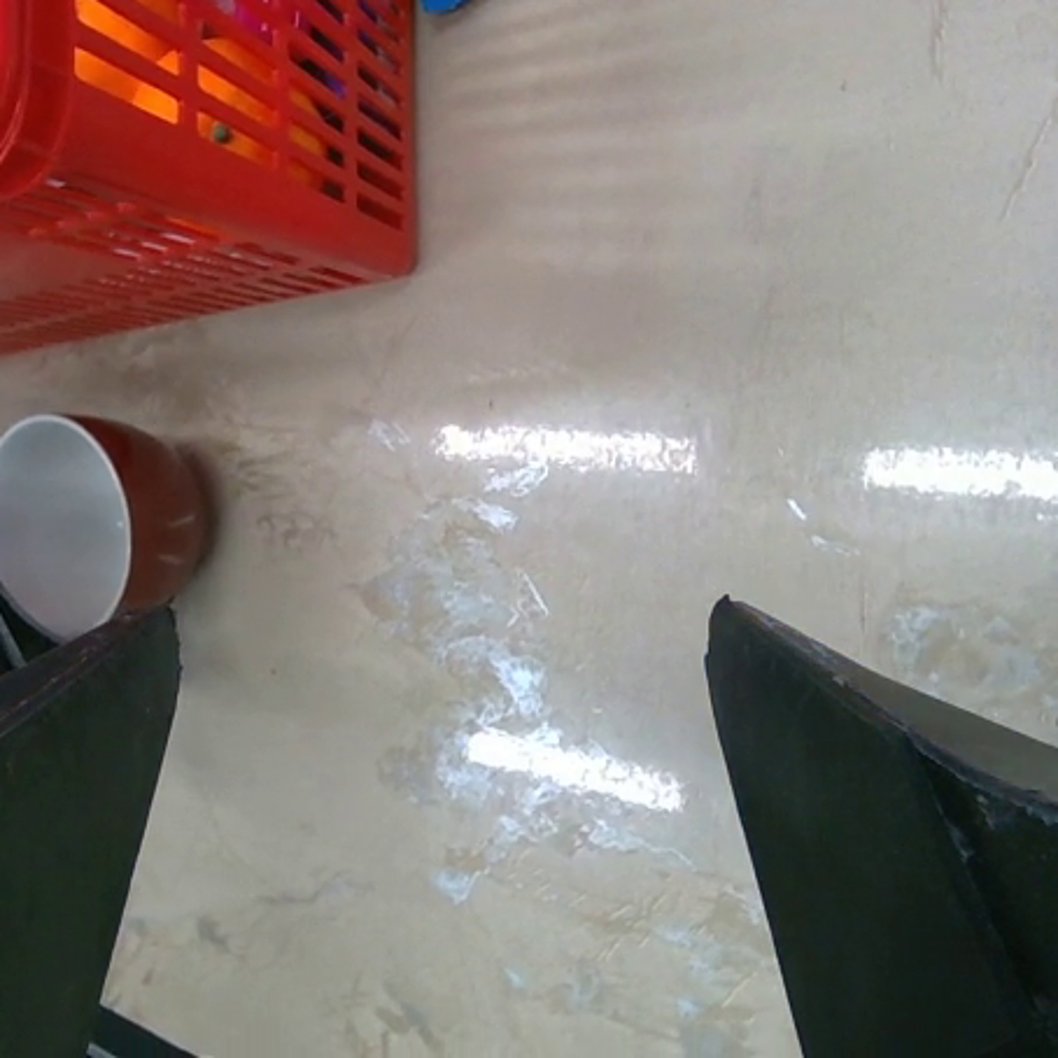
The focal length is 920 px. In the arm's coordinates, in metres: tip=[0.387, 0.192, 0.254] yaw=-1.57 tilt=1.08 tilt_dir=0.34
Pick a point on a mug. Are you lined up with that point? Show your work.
Mug: at (57, 523)
Where the gripper would land, going straight down: (772, 616)
Error right in the image ≈ -0.363 m
Error up in the image ≈ 0.050 m
Image right, in the arm's axes = (cos(yaw), sin(yaw)) = (cos(-1.57), sin(-1.57)) = (0.001, -1.000)
Image up, in the arm's axes = (-sin(yaw), cos(yaw)) = (1.000, 0.001)
Move = error right × image right + error up × image up = -0.363 × (0.001, -1.000) + 0.050 × (1.000, 0.001) = (0.050, 0.363) m
New position = tip + move = (0.387, 0.192) + (0.050, 0.363) = (0.437, 0.555) m
Distance to move = √(0.050² + 0.363²) = 0.366 m
Lined up (within 0.02 m)? 0.366 ≥ 0.02, so no
